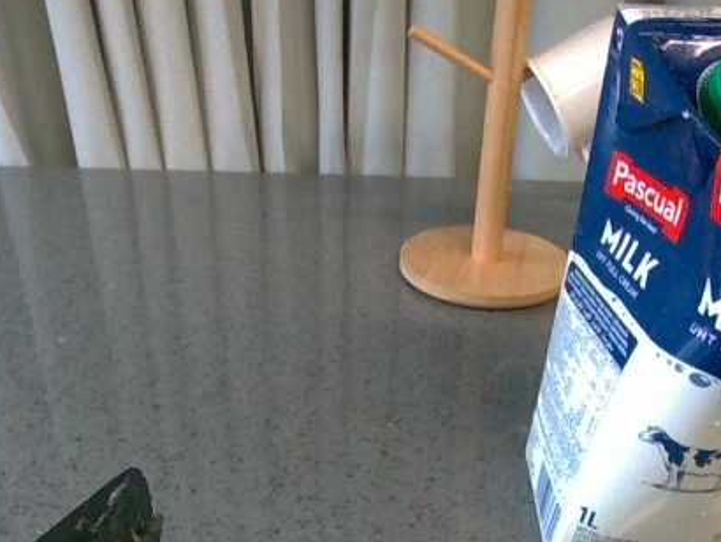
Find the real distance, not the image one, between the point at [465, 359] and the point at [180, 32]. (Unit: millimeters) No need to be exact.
436 millimetres.
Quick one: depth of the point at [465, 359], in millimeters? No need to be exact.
415 millimetres.
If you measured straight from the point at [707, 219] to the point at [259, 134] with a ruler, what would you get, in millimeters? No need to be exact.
573 millimetres.
